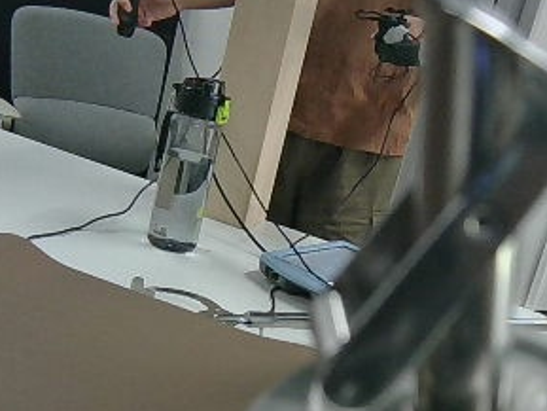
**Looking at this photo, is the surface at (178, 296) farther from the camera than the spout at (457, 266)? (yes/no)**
yes

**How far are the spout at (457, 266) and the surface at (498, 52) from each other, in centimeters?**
Around 3.4 centimeters.

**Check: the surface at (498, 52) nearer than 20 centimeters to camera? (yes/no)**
yes

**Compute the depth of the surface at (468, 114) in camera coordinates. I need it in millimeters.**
That's 139 millimeters.

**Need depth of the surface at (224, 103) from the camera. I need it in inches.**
That's 46.0 inches.

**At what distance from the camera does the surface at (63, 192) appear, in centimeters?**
Roughly 135.3 centimeters.

